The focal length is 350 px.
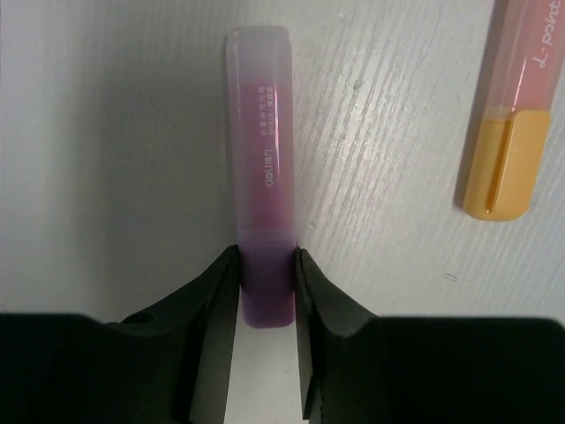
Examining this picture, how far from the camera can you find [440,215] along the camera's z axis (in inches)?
5.93

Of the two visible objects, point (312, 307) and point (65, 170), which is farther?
point (65, 170)

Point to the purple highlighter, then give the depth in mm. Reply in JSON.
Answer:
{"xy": [260, 176], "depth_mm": 129}

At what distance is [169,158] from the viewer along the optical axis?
0.14 m

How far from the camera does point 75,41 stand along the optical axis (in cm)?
12.3

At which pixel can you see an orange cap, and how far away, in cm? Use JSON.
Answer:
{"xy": [512, 115], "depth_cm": 12.6}

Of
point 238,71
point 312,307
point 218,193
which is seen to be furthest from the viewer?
point 218,193

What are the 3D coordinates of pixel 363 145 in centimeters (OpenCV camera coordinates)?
(3.2, -2.9, 14.0)

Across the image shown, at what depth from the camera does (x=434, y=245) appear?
0.509 ft

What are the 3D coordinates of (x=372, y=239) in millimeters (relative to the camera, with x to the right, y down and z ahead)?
(40, 10, 153)

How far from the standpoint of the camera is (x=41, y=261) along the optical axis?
0.490ft

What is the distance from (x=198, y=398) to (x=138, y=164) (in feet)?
0.31

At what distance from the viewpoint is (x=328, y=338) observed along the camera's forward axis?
6.2cm

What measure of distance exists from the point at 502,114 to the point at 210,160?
0.11 meters

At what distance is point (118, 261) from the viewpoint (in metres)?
0.15

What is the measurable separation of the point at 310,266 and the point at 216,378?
1.81 inches

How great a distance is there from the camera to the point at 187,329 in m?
0.07

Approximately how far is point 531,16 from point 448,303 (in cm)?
12.1
